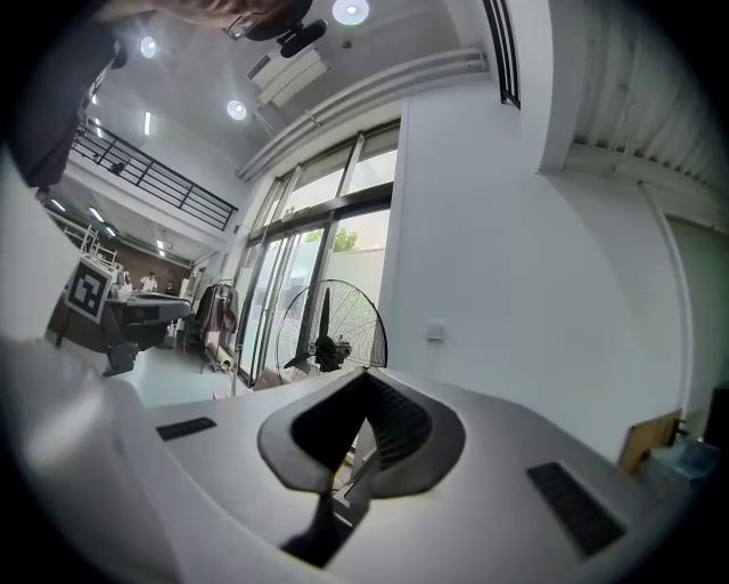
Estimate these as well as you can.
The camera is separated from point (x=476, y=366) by 794 mm.
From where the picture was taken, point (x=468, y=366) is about 814 mm away.
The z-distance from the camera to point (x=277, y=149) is 3300 mm.
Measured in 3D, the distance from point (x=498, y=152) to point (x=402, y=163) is 879 mm.
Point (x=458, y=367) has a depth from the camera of 838 mm.
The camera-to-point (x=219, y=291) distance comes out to 2358 mm.
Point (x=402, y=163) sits 1465 mm from the camera.
